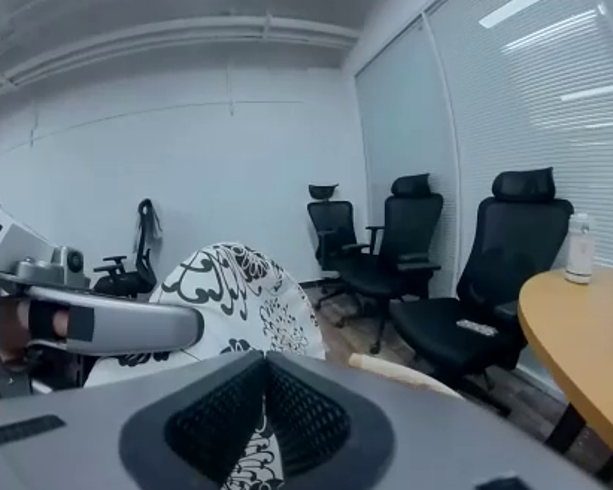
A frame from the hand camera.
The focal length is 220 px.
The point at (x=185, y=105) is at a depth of 1.89 meters.
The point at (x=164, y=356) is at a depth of 0.11 meters.
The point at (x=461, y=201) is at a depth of 1.37 meters.
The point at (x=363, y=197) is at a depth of 2.47 meters.
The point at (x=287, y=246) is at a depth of 2.43 meters.
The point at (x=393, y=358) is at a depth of 1.33 meters.
